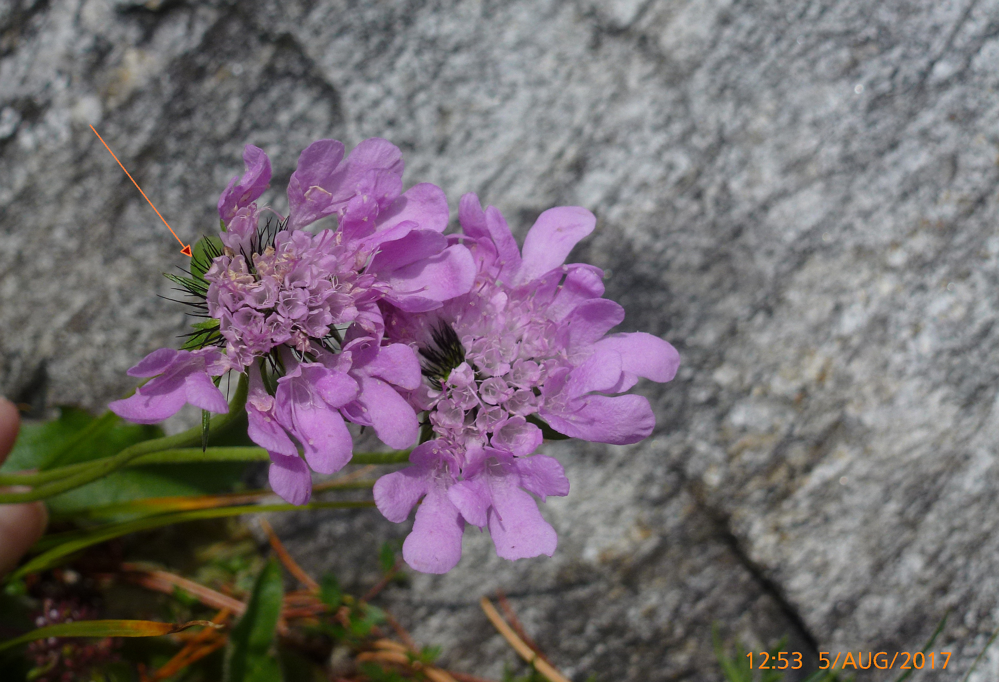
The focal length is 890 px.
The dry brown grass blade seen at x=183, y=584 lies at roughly 12.5 cm from the camera.
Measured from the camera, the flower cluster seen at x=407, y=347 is 7.1 cm away.
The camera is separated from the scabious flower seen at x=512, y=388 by 7.4 cm.
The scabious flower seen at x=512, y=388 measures 3.2 cm across.
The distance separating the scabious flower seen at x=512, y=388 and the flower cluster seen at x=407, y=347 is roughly 1.0 cm.
